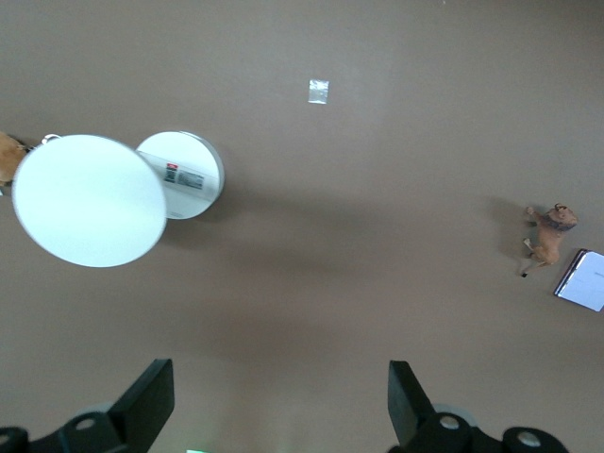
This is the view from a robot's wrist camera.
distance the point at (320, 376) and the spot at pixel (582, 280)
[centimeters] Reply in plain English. The Euclidean distance from the point at (320, 376) to the spot at pixel (582, 280) measures 44.8 cm.
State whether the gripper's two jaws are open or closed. open
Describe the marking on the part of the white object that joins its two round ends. It has a printed label with a small red patch and dark blocks of print.
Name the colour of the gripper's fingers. black
